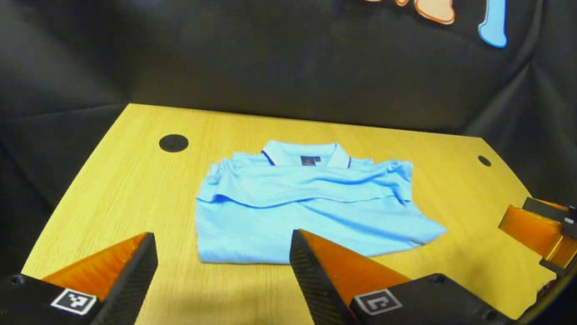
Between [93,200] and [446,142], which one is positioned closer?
[93,200]

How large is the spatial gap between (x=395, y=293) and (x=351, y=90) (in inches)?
20.53

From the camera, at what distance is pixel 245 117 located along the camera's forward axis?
52.6 centimetres

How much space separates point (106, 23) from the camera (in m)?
0.330

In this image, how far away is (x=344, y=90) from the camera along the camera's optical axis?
54.1 cm

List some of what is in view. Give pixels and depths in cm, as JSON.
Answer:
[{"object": "black cloth wall", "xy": [227, 39], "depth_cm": 42.2}, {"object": "wooden table", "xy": [127, 189], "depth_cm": 31.5}, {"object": "light blue polo shirt", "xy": [306, 202], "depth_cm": 38.6}]

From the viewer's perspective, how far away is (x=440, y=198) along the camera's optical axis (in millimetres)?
475

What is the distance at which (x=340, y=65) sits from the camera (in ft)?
1.641

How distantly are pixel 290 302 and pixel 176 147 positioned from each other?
314mm

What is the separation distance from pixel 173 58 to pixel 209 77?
0.269 feet

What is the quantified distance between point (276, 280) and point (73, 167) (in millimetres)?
560

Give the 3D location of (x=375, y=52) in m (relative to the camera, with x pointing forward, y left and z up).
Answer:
(0.491, -0.194, 0.247)

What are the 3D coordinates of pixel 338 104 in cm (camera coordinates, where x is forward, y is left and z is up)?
(56.2, -11.2, 13.8)

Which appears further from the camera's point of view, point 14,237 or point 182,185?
point 14,237

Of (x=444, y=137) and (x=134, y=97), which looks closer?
(x=134, y=97)

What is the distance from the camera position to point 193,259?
10.86 inches

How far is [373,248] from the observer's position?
0.346 meters

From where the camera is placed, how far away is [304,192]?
396 millimetres
